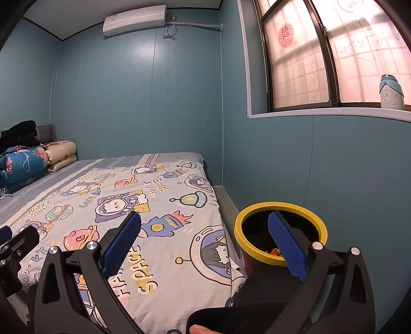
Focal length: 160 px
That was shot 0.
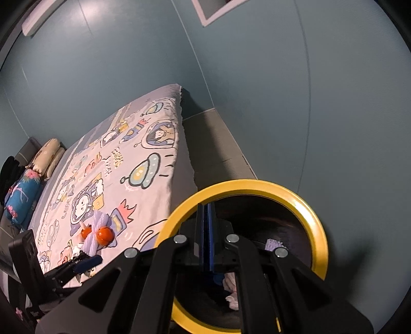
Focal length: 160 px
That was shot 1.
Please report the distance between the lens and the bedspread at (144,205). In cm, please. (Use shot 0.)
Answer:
about 64.0 cm
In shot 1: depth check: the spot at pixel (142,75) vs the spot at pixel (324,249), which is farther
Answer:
the spot at pixel (142,75)
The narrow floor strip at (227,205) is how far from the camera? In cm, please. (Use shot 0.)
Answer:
about 157.5 cm
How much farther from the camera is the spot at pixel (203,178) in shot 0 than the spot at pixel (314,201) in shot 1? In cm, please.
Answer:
70.6 cm
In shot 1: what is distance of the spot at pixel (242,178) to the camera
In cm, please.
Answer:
about 95.3 cm
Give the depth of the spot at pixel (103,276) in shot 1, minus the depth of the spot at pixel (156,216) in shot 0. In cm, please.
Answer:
-51.8 cm
